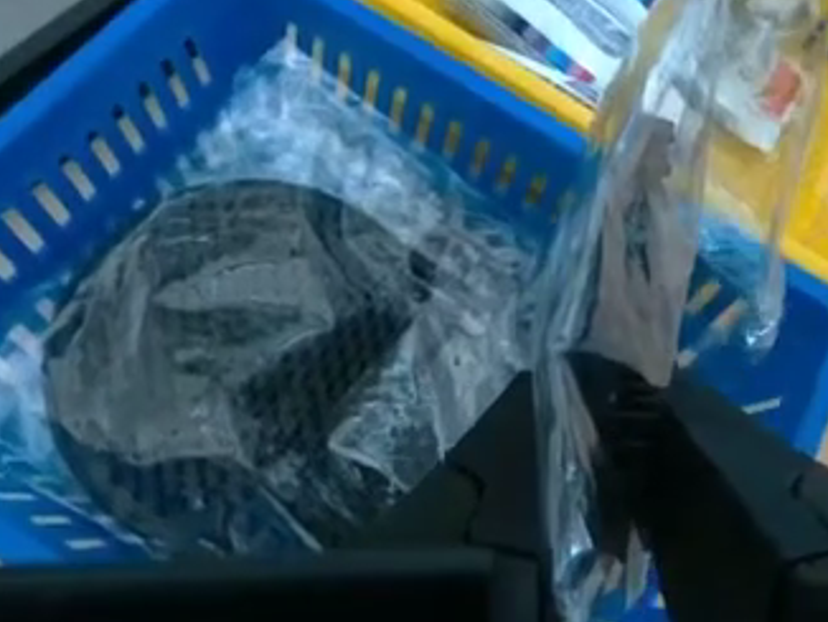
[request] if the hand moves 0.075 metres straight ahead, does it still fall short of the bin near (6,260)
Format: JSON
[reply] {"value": false}
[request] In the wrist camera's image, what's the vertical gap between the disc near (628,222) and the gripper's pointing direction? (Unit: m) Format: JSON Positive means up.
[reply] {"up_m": 0.027}
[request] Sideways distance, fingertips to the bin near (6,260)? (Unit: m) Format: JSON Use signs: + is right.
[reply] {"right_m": -0.110}
